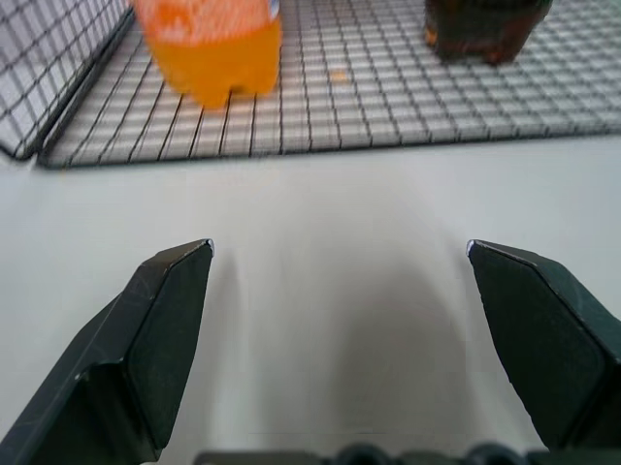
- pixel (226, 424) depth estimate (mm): 99
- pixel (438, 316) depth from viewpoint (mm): 117
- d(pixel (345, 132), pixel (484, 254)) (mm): 106
